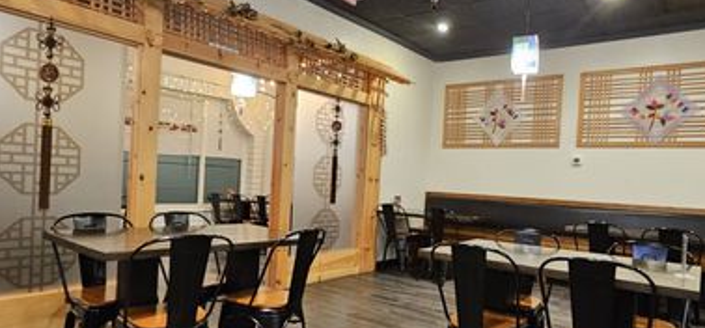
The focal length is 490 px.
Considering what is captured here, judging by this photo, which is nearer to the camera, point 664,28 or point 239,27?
point 239,27

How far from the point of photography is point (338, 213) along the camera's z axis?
5.88m

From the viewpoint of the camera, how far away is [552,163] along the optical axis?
20.6 feet

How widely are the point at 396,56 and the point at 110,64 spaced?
149 inches

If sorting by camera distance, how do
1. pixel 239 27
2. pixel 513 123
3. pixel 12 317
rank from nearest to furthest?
pixel 12 317 → pixel 239 27 → pixel 513 123

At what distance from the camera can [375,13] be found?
5.70 metres

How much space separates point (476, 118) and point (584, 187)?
5.83ft

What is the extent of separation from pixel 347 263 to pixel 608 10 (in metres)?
3.98

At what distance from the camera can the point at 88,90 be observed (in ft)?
11.8

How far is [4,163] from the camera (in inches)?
127

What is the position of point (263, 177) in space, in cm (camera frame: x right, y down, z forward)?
(-151, 26, 863)

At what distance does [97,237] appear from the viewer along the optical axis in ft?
8.89

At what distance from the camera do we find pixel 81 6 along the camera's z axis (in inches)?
138

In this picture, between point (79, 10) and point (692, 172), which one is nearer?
point (79, 10)

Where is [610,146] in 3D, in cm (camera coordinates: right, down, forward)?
(314, -21, 582)

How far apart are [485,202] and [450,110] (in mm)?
1480

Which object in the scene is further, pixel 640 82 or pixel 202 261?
pixel 640 82

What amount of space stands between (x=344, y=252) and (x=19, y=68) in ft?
12.0

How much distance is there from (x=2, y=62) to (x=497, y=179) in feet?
18.1

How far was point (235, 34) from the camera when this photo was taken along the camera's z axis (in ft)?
14.7

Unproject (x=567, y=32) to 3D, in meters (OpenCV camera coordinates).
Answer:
(2.62, -1.58, 5.96)

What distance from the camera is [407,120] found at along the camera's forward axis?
6.98 meters

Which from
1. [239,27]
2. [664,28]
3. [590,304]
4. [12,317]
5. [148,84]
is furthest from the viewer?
[664,28]
